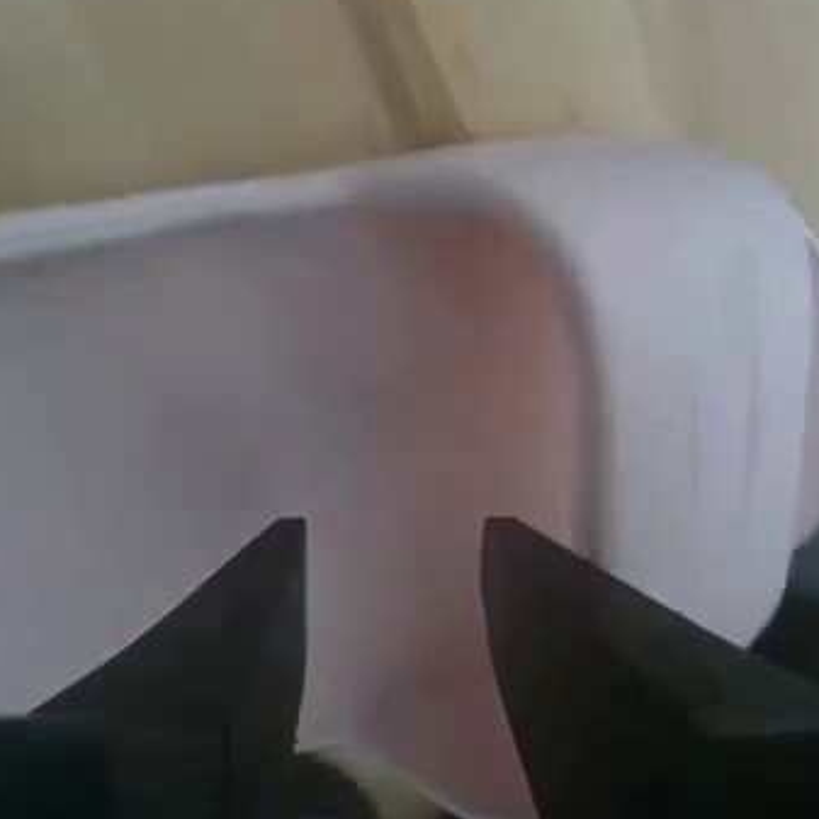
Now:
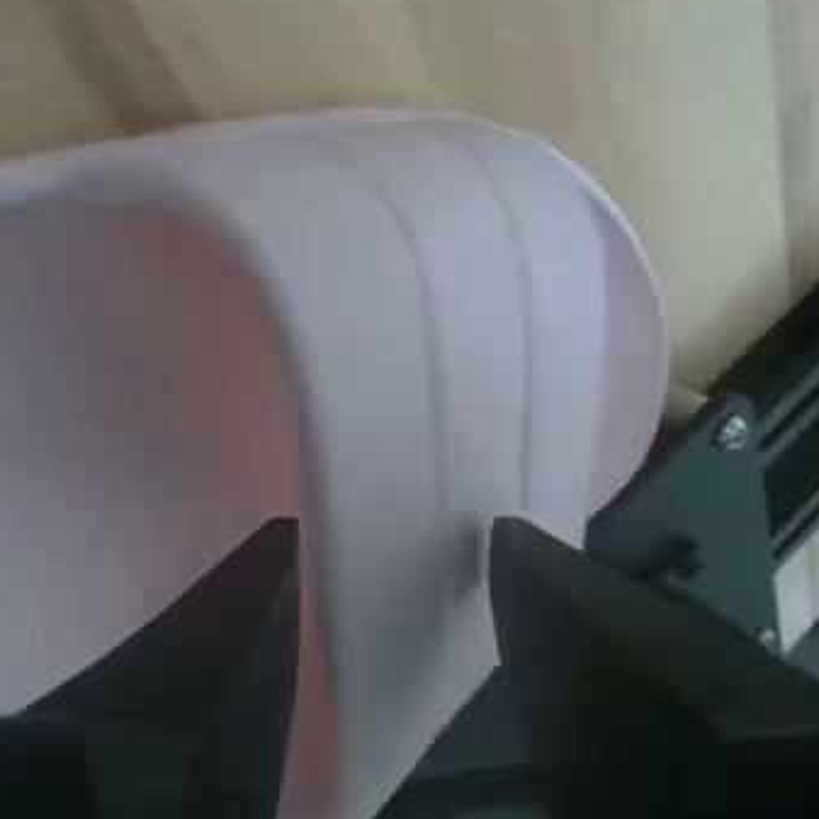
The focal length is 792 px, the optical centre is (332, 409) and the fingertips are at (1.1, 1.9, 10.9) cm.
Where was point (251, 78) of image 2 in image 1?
[509, 93]
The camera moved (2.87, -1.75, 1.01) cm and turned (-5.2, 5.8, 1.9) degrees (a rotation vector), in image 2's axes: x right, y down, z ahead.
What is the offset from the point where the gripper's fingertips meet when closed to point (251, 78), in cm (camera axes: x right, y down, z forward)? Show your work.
In image 1: (509, 93)
Lens distortion: small
Without the rotation = (509, 93) rotated by (5.2, -5.8, -1.9) degrees = (420, 8)
Shift in x = 420 − 251 = 169 px
Pixels from centre = 420 − 332 = 88 px
Depth = (focal length × move right − pixels from centre × move ahead) / shift = (792 × 2.87 − 88 × 1.01) / 169 = (2273.04 − 88.88) / 169 = 2184.16 / 169 = 12.9 cm
Right of the camera = (x − centre x) × depth / focal length = (251 − 332) × 12.9 / 792 = -1.3 cm
Down from the camera = (y − centre y) × depth / focal length = (78 − 409) × 12.9 / 792 = -5.4 cm
From the fingertips = (right, down, depth) − fingertips = (-1.3, -5.4, 12.9) − (1.1, 1.9, 10.9) = (-2.4, -7.3, 2.0) cm
Between the fingers? no
